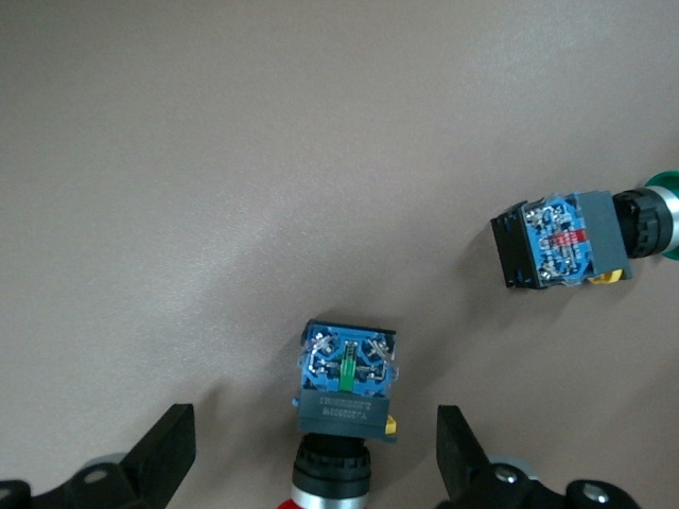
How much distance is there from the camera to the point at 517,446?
183mm

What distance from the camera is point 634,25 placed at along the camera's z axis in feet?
0.692

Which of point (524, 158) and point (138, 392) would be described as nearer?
point (138, 392)

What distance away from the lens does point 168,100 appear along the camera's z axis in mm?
184

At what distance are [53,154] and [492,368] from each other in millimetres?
216

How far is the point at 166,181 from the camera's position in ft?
0.592

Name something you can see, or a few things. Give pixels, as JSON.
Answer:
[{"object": "red button", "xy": [288, 505]}]

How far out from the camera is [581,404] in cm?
18.7

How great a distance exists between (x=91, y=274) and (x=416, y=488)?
167 mm

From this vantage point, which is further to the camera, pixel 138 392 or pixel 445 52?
pixel 445 52

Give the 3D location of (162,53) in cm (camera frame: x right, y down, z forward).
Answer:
(-8.2, -9.4, 18.7)

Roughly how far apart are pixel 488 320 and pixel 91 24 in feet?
0.744

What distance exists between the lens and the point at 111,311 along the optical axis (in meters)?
0.173

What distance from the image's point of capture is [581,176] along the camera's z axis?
19.9 centimetres

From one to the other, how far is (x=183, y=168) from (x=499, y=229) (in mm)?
148

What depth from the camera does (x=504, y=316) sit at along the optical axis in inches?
7.39

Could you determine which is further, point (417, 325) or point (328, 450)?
point (417, 325)

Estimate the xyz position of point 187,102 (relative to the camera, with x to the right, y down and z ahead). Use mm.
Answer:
(-70, -71, 184)
